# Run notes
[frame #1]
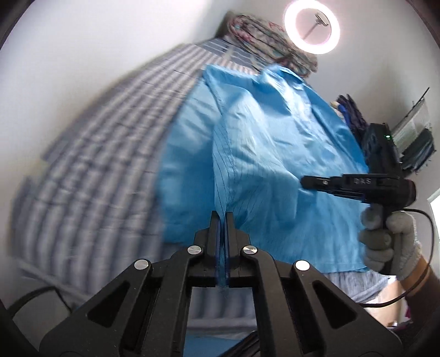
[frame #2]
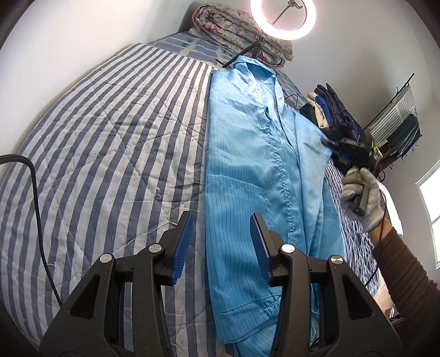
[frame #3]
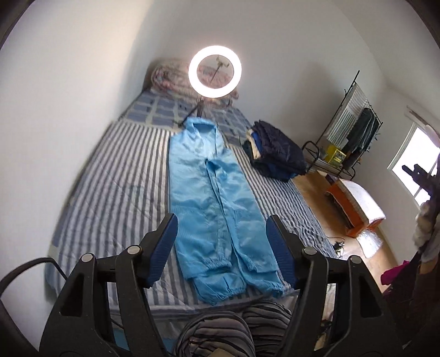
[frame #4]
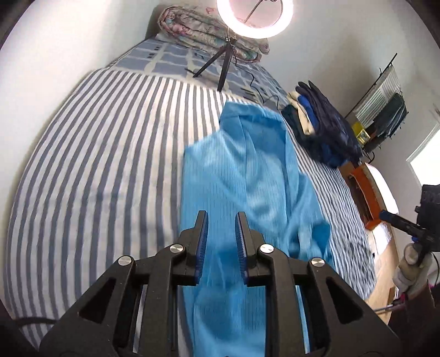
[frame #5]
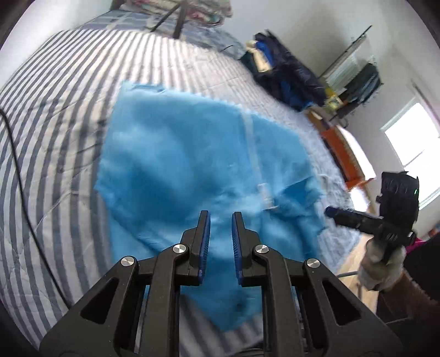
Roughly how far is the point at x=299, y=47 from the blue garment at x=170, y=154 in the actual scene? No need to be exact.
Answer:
approximately 223 centimetres
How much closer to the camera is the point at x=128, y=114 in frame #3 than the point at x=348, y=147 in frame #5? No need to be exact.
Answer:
65 centimetres
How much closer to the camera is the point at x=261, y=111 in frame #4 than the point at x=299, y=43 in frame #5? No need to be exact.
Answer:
104 centimetres
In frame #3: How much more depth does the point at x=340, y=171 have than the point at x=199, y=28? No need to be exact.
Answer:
approximately 123 centimetres
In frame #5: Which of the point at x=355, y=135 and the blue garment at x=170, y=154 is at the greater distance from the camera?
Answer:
the point at x=355, y=135
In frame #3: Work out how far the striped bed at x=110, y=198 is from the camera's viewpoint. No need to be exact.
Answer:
approximately 39 centimetres
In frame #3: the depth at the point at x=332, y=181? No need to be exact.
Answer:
approximately 192 centimetres
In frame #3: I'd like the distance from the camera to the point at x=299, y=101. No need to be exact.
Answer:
approximately 198 centimetres
